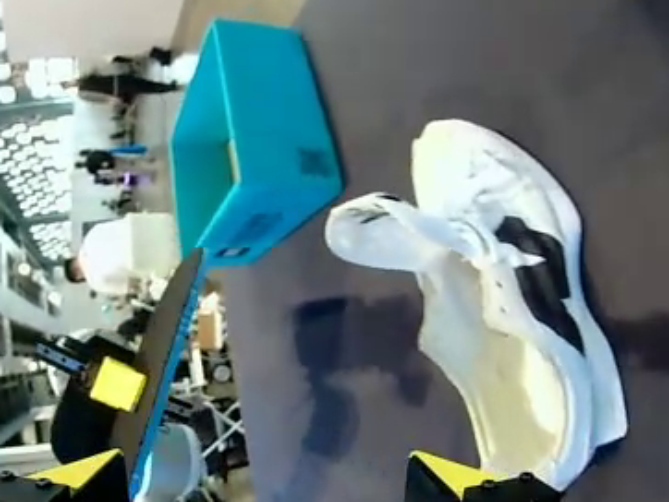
> How far is the shoe located at (499, 307) from the insole located at (161, 347)? [m] Just the number.
0.184
> The surface at (257, 167) is how far from the surface at (461, 423)? [m] Just the number.
0.353
> Depth-wise, which is further back, the shoe located at (499, 307) or the surface at (435, 438)?
surface at (435, 438)
> Does the surface at (472, 298) appear deeper in the image than the insole located at (161, 347)?
Yes
